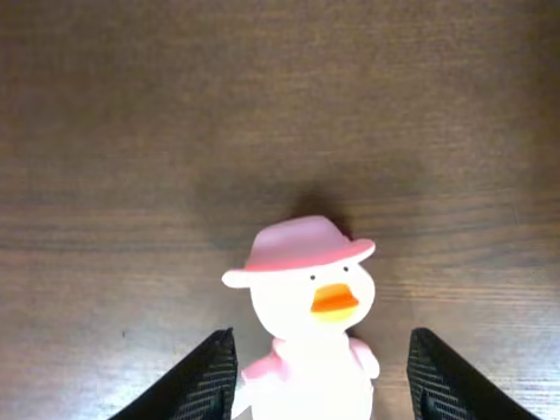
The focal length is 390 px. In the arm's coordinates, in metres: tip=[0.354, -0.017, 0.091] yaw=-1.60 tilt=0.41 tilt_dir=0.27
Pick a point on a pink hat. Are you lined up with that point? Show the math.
Pink hat: pixel (298, 244)
Going straight down, the gripper lands at: (340, 291)
Offset right in the image ≈ -0.019 m
Offset up in the image ≈ 0.017 m
Image right, in the arm's axes = (cos(yaw), sin(yaw)) = (cos(-1.60), sin(-1.60)) = (-0.029, -1.000)
Image up, in the arm's axes = (-sin(yaw), cos(yaw)) = (1.000, -0.029)
Move = offset right × image right + offset up × image up = -0.019 × (-0.029, -1.000) + 0.017 × (1.000, -0.029) = (0.018, 0.019) m
Target = tip + move = (0.354, -0.017) + (0.018, 0.019) = (0.372, 0.002) m
Length of the move = √(0.018² + 0.019²) = 0.026 m
Lined up (within 0.02 m)? 0.026 ≥ 0.02, so no
